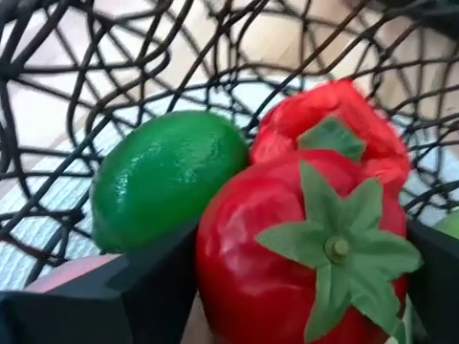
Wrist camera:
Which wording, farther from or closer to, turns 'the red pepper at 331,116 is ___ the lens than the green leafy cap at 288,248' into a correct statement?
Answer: Farther from
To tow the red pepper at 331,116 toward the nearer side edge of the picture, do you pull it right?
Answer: Yes
